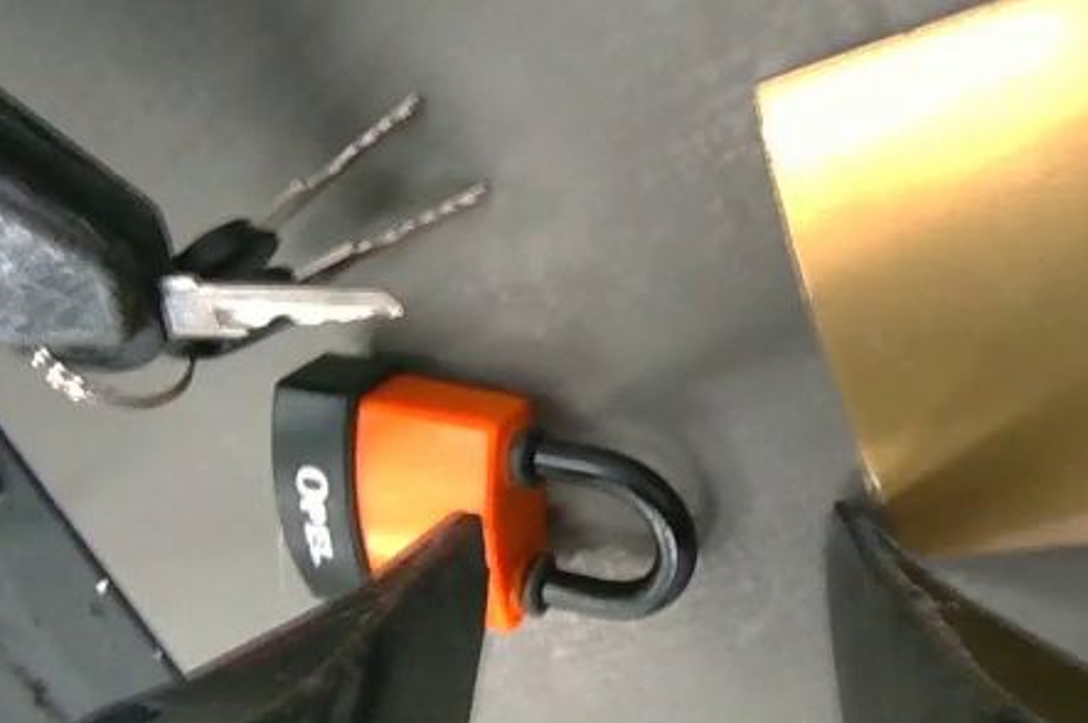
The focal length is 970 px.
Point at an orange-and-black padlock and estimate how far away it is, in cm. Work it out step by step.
Location: (385, 451)
Opposite edges: (274, 463), (695, 542)
Size in the image = √((695 − 274)² + (542 − 463)²) = 428 px
Physical size ≈ 7.2 cm
Depth = focal length × physical size ÷ size in the image = 970 × 7.2 ÷ 428 = 16.3 cm
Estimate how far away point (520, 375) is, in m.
0.165
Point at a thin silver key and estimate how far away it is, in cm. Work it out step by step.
Location: (205, 311)
Opposite edges: (163, 308), (402, 308)
Size in the image = 402 − 163 = 239 px
Physical size ≈ 3.1 cm
Depth = focal length × physical size ÷ size in the image = 970 × 3.1 ÷ 239 = 12.6 cm
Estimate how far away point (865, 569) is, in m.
0.120
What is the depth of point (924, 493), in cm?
12.5
